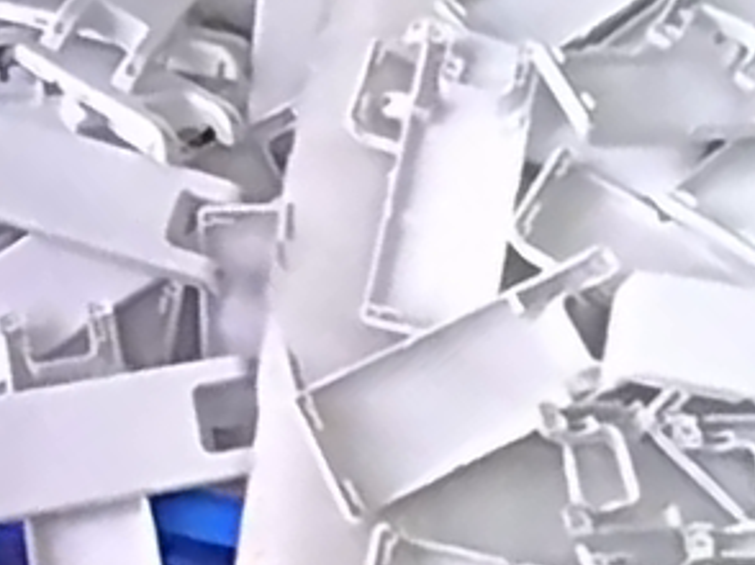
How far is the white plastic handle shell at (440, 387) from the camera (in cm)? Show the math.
Edge pixels: (307, 433), (621, 274)
Actual size ≈ 10.2 cm
Size in the image = √((621 − 307)² + (433 − 274)²) = 352 px
Focal length ≈ 1540 px
Depth = focal length × actual size / size in the image = 1540 × 10.2 / 352 = 44.6 cm
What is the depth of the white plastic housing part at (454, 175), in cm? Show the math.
Edge pixels: (454, 25), (407, 336)
Actual size ≈ 10.0 cm
Size in the image = √((454 − 407)² + (336 − 25)²) = 315 px
Depth = focal length × actual size / size in the image = 1540 × 10.0 / 315 = 48.9 cm
